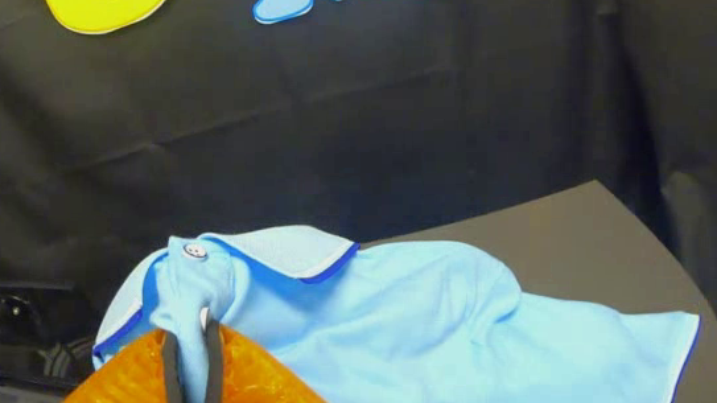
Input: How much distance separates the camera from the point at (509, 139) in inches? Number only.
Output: 34.4
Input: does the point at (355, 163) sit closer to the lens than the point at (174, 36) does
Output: No
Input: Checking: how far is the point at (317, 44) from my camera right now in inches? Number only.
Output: 29.3
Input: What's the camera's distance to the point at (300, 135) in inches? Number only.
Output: 32.9
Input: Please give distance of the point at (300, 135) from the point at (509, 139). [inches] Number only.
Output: 17.3
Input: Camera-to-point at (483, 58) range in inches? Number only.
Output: 30.6
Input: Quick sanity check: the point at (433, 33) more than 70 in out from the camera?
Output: No
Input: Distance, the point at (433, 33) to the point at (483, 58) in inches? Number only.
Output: 4.5
